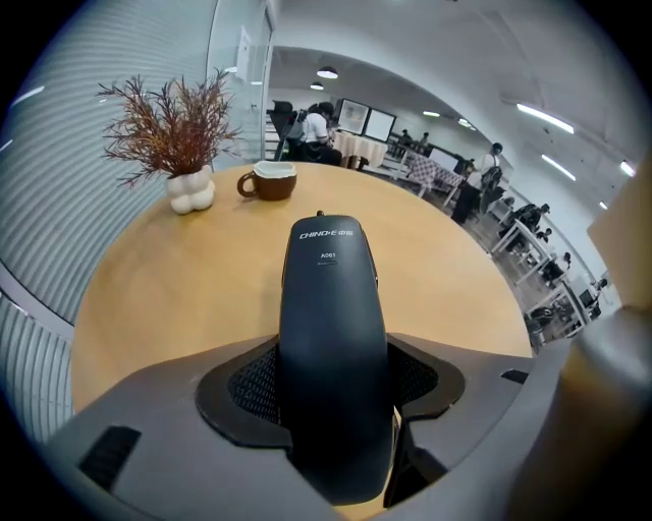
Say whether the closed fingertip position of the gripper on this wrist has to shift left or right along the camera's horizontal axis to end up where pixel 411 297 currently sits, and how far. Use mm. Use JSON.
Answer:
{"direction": "right", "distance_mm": 116}

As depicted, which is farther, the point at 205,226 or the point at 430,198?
the point at 430,198

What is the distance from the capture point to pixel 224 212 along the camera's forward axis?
0.26m

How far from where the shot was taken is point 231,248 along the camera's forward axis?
21.0 centimetres

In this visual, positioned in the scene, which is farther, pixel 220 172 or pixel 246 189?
pixel 220 172

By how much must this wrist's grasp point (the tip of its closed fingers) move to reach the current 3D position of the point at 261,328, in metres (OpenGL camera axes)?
(-0.079, -0.019, -0.039)

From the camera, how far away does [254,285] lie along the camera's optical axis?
0.588ft

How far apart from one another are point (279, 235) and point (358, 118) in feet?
8.38

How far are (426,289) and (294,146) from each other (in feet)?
6.38

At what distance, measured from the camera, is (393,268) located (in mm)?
245

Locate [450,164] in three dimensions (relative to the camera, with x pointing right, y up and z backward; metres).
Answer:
(2.227, 1.760, -2.084)

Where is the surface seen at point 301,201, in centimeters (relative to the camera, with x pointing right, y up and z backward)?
(-6.1, 13.2, -32.9)

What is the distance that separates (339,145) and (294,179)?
2.02 metres

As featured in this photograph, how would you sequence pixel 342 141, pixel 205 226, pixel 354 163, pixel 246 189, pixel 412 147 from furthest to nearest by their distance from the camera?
pixel 412 147 > pixel 354 163 > pixel 342 141 > pixel 246 189 > pixel 205 226

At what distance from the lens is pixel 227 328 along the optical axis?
0.458 ft

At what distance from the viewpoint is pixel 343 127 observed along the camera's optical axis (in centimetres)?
181.8

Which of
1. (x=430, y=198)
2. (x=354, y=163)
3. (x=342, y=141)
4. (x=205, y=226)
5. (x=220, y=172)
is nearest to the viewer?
(x=205, y=226)

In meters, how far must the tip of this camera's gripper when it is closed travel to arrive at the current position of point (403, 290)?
0.15

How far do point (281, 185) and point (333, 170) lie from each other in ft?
1.10

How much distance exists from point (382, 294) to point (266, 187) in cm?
29.0

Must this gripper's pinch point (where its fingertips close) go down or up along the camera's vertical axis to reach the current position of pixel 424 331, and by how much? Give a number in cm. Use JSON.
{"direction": "down", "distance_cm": 4.1}

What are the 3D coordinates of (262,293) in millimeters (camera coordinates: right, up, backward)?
(-79, -40, -175)

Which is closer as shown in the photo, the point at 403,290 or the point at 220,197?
the point at 403,290

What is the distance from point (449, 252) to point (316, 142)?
6.123ft

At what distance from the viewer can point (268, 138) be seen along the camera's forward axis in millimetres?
2310

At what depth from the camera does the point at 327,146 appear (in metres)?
1.63

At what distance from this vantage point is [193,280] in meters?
0.16
